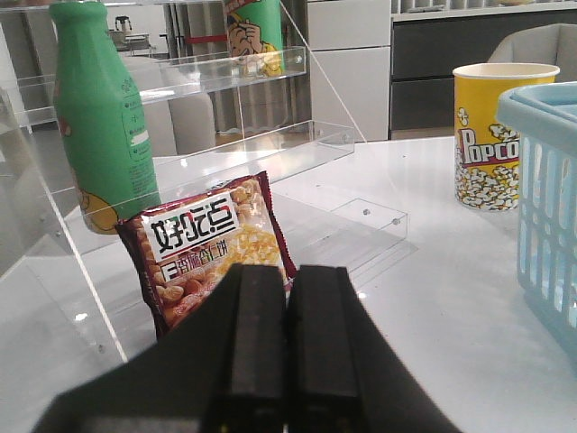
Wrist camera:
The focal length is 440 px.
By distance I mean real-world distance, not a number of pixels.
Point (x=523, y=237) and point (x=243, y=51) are 354 millimeters apart.
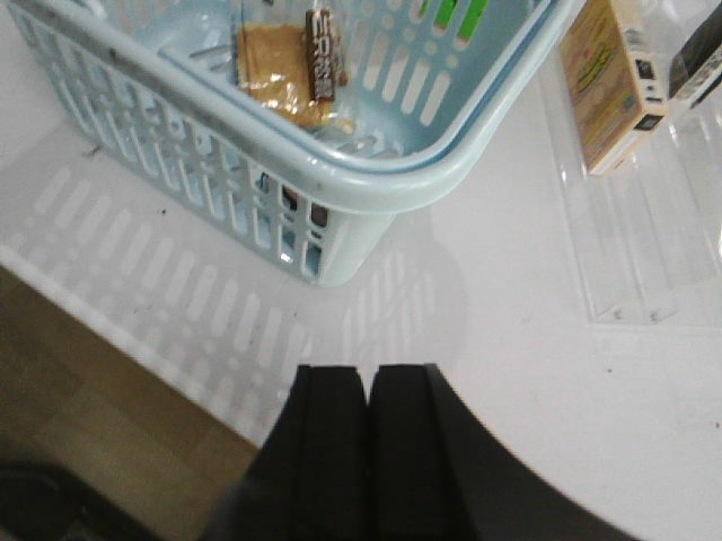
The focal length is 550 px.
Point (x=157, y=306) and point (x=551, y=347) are 291 millimeters apart.
